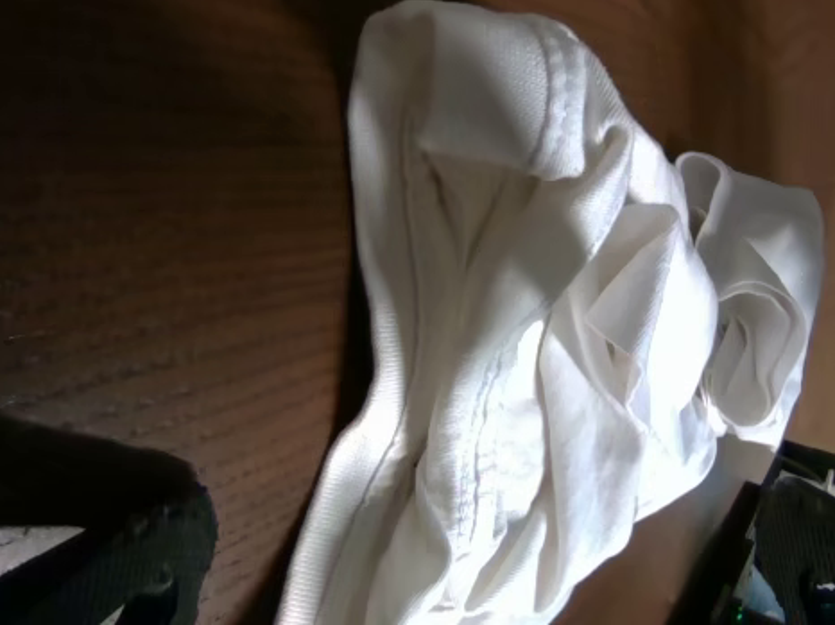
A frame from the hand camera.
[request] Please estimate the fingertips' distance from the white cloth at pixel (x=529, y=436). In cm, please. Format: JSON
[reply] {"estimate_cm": 5.3}
